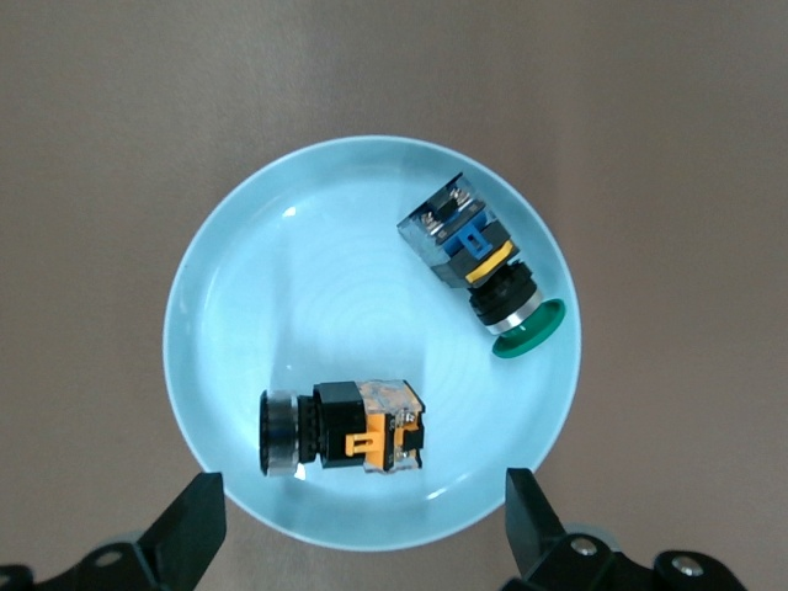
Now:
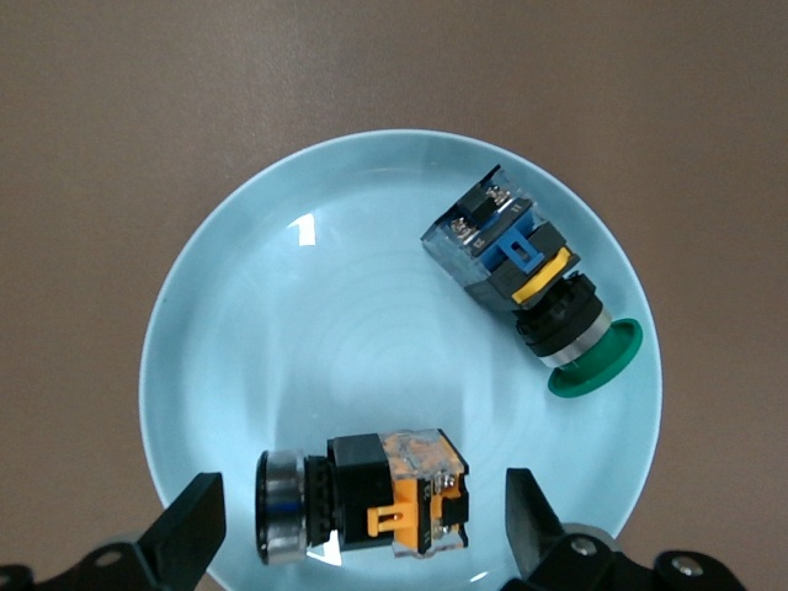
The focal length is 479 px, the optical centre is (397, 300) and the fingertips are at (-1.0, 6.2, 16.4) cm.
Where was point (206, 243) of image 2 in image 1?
[220, 220]
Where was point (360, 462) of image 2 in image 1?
[340, 400]
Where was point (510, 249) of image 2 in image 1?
[466, 240]
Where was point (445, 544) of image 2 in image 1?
[404, 465]
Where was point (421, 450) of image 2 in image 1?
[389, 394]
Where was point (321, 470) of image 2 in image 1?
[311, 406]
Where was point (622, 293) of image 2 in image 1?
[553, 278]
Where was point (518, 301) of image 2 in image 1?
[470, 280]
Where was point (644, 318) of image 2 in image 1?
[569, 298]
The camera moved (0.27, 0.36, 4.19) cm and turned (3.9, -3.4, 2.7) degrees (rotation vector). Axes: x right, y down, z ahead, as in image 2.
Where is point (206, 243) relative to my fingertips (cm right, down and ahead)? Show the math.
Match in image 1: (220, 220)
Lens distortion: small
Without the rotation = (220, 220) rotated by (-3.9, 3.4, -2.7) degrees = (250, 262)
Disparity in x = 250 − 206 = 44 px
Pixels from centre = 250 − 397 = -147 px
Depth = (focal length × move right − pixels from centre × move ahead) ÷ disparity = (479 × 0.27 − (-147) × 4.19) ÷ 44 = (129.33 − (-615.93)) ÷ 44 = 745.26 ÷ 44 = 16.9 cm
Right of the camera = (x − centre x) × depth ÷ focal length = (206 − 397) × 16.9 ÷ 479 = -6.7 cm
Down from the camera = (y − centre y) × depth ÷ focal length = (243 − 300) × 16.9 ÷ 479 = -2.0 cm
From the fingertips = (right, down, depth) − fingertips = (-6.7, -2.0, 16.9) − (-1.0, 6.2, 16.4) = (-5.7, -8.2, 0.5) cm
Between the fingers? no
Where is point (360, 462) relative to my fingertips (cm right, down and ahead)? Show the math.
Match in image 1: (340, 400)
Lens distortion: small
Without the rotation = (340, 400) rotated by (-3.9, 3.4, -2.7) degrees = (374, 436)
Disparity in y = 436 − 462 = -26 px
Pixels from centre = 436 − 300 = 136 px
Depth = (focal length × move down − pixels from centre × move ahead) ÷ disparity = (479 × 0.36 − 136 × 4.19) ÷ (-26) = (172.44 − 569.84) ÷ (-26) = -397.4 ÷ (-26) = 15.3 cm
Right of the camera = (x − centre x) × depth ÷ focal length = (360 − 397) × 15.3 ÷ 479 = -1.2 cm
Down from the camera = (y − centre y) × depth ÷ focal length = (462 − 300) × 15.3 ÷ 479 = 5.2 cm
From the fingertips = (right, down, depth) − fingertips = (-1.2, 5.2, 15.3) − (-1.0, 6.2, 16.4) = (-0.2, -1.0, -1.1) cm
Between the fingers? maybe
